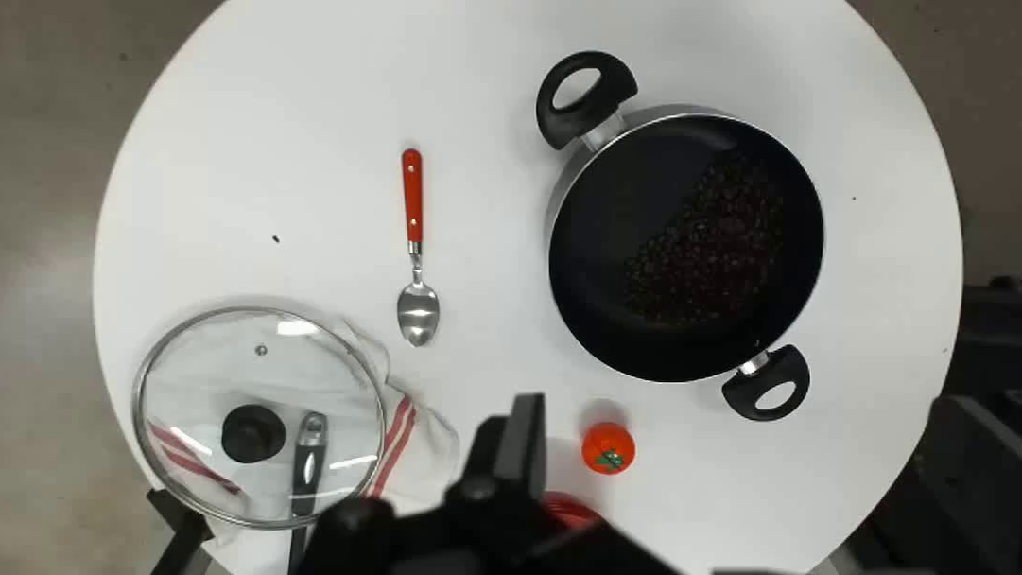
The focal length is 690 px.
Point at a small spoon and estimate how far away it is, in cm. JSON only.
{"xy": [418, 310], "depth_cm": 68.6}
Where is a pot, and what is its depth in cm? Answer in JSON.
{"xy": [683, 216], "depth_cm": 67.5}
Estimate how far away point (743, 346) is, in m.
0.69
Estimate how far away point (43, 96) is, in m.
1.20
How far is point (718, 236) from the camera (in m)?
0.69
